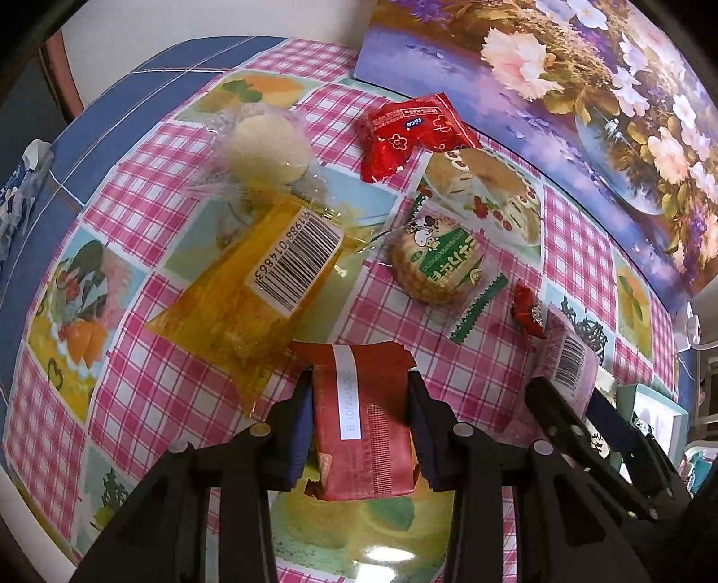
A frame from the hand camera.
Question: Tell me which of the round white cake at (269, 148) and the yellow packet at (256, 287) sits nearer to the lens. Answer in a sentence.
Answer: From the camera's viewpoint, the closer of the round white cake at (269, 148) and the yellow packet at (256, 287) is the yellow packet.

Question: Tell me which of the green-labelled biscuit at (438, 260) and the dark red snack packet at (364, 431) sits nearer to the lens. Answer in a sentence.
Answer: From the camera's viewpoint, the closer of the green-labelled biscuit at (438, 260) and the dark red snack packet at (364, 431) is the dark red snack packet.

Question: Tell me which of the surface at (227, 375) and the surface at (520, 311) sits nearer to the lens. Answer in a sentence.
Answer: From the camera's viewpoint, the closer of the surface at (227, 375) and the surface at (520, 311) is the surface at (227, 375).

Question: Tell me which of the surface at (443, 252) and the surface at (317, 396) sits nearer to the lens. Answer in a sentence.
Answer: From the camera's viewpoint, the closer of the surface at (443, 252) and the surface at (317, 396) is the surface at (317, 396).

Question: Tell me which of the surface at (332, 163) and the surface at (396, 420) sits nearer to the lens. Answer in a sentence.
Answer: From the camera's viewpoint, the closer of the surface at (332, 163) and the surface at (396, 420) is the surface at (396, 420).

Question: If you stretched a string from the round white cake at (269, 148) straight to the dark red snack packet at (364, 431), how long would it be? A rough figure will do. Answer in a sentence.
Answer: A straight line from the round white cake at (269, 148) to the dark red snack packet at (364, 431) would be 152 millimeters long.

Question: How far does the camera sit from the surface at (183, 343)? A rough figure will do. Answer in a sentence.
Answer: In this image, the depth of the surface at (183, 343) is roughly 93 millimeters.

